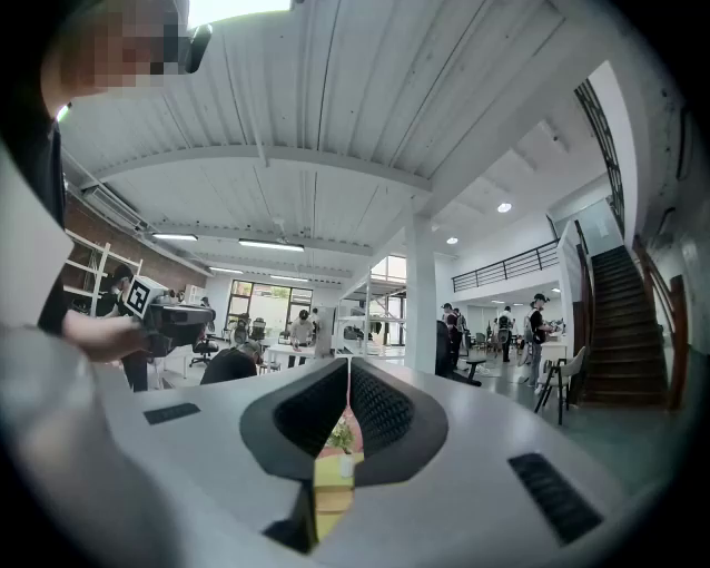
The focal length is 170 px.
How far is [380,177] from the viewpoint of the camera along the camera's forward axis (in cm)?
142.0

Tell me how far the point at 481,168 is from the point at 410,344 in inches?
69.97

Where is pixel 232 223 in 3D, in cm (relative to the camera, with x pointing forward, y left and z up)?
(260.1, 230.5, 112.5)

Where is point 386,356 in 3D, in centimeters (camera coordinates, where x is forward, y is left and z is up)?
(173.1, -34.5, -79.6)

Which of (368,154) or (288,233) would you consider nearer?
(368,154)

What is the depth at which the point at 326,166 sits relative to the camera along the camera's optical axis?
4.345ft

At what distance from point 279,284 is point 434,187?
503.0 centimetres

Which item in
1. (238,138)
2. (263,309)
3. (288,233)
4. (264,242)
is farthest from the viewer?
(263,309)

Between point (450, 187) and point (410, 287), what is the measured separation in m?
1.106

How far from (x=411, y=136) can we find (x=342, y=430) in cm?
199.5

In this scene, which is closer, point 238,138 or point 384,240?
point 238,138

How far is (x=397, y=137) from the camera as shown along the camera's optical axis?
1152mm

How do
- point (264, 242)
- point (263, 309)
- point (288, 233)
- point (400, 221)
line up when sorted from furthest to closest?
point (263, 309) > point (288, 233) > point (264, 242) > point (400, 221)

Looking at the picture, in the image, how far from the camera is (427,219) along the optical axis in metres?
1.881

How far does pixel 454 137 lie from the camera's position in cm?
103.1

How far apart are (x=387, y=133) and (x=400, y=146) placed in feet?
0.581

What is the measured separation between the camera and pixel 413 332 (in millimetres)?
1613

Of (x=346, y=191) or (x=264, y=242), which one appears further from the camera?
(x=264, y=242)

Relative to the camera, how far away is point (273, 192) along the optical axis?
6.319 ft

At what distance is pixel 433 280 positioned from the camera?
1718mm

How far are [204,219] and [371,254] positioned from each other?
3.400 meters

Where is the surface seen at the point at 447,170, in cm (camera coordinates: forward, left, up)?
(127.6, -88.3, 106.0)

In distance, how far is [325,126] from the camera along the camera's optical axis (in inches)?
43.07
